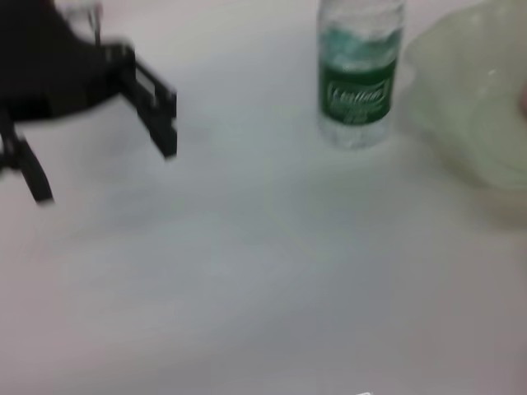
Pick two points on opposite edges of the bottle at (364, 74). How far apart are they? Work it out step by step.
True span ≈ 5.4 cm
Edge pixels: (319, 74), (394, 74)
Span in the image = 394 − 319 = 75 px
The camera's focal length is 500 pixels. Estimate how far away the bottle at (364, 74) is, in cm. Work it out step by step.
Distance = focal length × true span / span in the image = 500 × 5.4 / 75 = 36.0 cm
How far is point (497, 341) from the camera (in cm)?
30.4
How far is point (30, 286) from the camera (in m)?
0.35
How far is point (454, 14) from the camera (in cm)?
41.7
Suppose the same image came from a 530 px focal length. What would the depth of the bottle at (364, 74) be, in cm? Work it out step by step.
Distance = focal length × true span / span in the image = 530 × 5.4 / 75 = 38.2 cm
